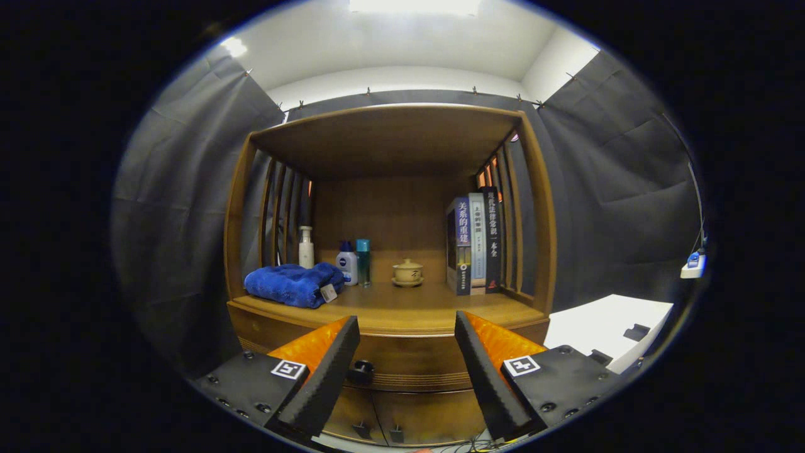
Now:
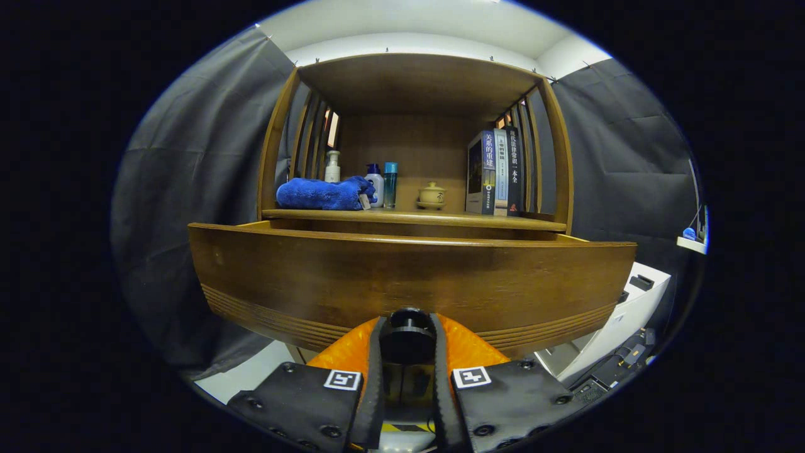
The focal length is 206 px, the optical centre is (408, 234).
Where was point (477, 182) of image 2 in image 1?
[453, 259]
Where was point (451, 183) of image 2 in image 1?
[430, 254]
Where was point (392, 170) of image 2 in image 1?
[364, 248]
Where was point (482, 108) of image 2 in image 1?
[460, 163]
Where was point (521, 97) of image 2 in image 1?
[498, 145]
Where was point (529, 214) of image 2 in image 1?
[508, 292]
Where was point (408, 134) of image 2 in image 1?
[383, 201]
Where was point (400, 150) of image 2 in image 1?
[377, 217]
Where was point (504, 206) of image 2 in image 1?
[482, 285]
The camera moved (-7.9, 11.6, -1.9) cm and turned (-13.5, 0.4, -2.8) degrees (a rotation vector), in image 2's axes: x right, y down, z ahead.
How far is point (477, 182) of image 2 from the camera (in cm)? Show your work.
In image 1: (453, 259)
Lens distortion: too large to triangulate
Estimated depth ≈ 53.6 cm
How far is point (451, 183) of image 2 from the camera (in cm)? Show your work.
In image 1: (430, 254)
Lens distortion: too large to triangulate
Estimated depth ≈ 67.8 cm
